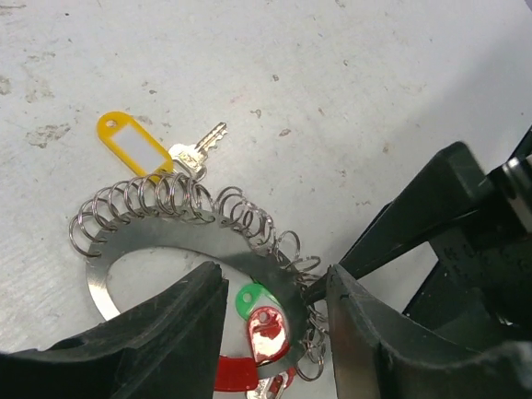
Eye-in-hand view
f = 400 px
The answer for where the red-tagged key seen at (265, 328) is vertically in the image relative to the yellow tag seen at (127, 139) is down.
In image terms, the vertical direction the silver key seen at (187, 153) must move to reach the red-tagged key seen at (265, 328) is down.
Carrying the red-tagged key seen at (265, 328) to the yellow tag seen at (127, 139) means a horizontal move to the left in the frame.
